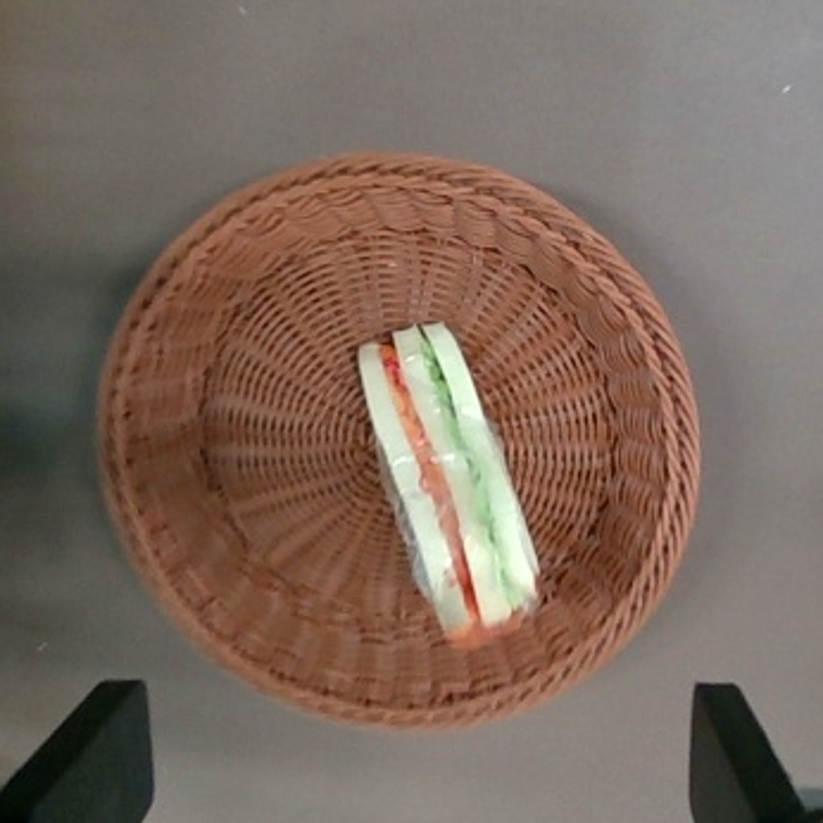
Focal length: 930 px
Query: Up or down relative to the camera picture to get the arm pointing at the basket @ column 208, row 327?
Result: Up.
Query: The basket @ column 208, row 327, left or right of the fingertips, and how much?
Result: Left by 13.3 centimetres.
Query: How far ahead along the tool axis is the basket @ column 208, row 327 from the TCP?
Result: Approx. 31.7 centimetres.
